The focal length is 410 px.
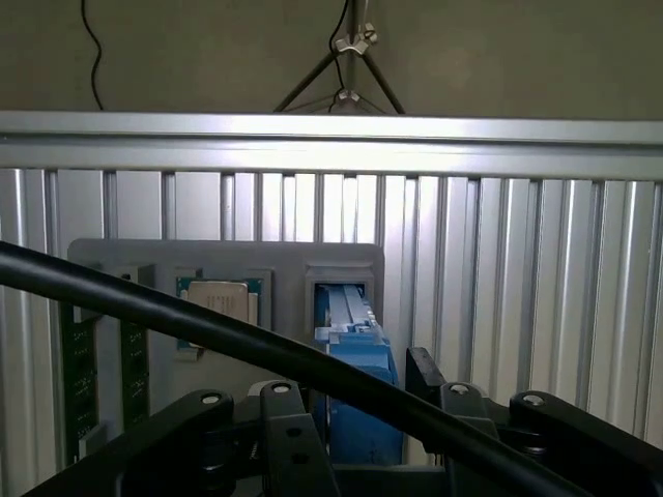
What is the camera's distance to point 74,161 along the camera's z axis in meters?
0.266

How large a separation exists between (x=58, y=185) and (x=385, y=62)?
39.70 inches

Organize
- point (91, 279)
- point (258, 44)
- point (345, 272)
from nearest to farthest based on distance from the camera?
point (91, 279)
point (345, 272)
point (258, 44)

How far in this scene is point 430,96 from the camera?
109.9 cm

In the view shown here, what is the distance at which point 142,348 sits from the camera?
0.262 meters

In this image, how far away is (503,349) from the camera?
27.1 cm

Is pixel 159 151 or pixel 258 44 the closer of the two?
pixel 159 151

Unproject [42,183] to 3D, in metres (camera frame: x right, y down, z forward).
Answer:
(-0.192, -0.046, 0.268)

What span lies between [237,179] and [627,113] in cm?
124.9

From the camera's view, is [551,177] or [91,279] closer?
[91,279]

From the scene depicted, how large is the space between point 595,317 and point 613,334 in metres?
0.018

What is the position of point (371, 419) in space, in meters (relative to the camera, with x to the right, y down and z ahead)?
(0.010, 0.043, 0.104)

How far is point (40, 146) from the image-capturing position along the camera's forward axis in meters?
0.267

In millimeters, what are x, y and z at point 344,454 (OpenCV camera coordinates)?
(3, 52, 105)

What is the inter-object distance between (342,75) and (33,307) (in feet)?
2.318

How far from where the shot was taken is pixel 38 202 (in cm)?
26.9

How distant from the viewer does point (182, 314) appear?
0.232ft

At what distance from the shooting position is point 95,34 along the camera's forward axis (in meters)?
1.088

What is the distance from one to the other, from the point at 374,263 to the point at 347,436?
0.167 meters

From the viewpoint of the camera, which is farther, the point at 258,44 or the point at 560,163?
the point at 258,44

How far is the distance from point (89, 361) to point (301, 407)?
23.0cm

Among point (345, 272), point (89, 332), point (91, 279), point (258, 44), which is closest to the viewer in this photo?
point (91, 279)

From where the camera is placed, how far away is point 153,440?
0.082m
